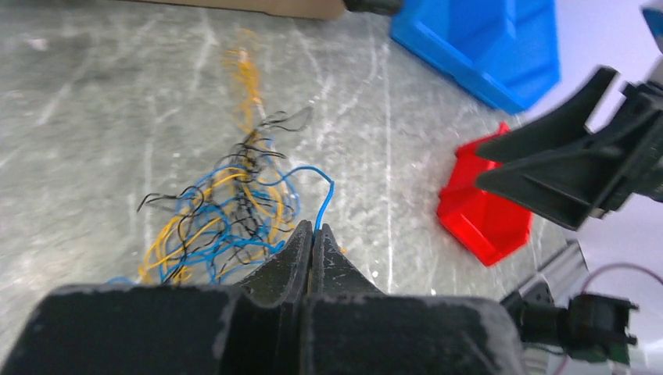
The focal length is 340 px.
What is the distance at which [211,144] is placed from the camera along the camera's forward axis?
1.112ft

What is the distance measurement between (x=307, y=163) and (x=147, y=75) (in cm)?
18.4

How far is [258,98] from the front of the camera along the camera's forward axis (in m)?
0.38

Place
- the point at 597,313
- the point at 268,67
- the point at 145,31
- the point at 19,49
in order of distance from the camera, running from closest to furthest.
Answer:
the point at 19,49, the point at 145,31, the point at 268,67, the point at 597,313

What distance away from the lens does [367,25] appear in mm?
496

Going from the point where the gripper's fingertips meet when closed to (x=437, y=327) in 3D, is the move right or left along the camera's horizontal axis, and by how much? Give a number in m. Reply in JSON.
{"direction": "right", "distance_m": 0.016}

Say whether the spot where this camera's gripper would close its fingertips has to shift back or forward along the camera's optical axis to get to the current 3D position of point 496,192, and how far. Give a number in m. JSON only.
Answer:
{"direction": "forward", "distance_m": 0.126}

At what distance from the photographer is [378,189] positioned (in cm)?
44.9

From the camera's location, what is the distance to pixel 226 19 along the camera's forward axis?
37.3 centimetres

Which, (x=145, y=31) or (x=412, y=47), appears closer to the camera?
(x=145, y=31)

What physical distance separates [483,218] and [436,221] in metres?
0.11

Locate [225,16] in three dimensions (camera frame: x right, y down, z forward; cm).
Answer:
(-11.7, -19.3, 37.3)

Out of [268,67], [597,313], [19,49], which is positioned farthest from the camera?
[597,313]

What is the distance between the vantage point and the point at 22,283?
24.4 centimetres

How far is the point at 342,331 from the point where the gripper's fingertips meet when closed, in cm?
11.8

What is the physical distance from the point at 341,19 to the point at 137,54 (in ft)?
0.90

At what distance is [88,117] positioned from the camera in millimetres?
286

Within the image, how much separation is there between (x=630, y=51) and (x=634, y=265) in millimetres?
407

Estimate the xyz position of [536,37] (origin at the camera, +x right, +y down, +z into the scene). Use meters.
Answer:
(0.386, -0.285, 0.626)

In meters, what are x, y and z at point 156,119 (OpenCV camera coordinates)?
(-0.163, -0.066, 0.315)

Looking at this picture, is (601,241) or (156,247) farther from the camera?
(601,241)

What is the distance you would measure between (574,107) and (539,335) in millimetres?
390

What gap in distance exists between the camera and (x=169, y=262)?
0.30 meters

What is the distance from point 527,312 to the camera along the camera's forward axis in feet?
1.77

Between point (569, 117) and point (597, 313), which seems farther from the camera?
point (597, 313)

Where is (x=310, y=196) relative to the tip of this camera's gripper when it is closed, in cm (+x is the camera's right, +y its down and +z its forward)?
(-1.7, -1.0, 24.1)

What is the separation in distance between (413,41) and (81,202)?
0.46 metres
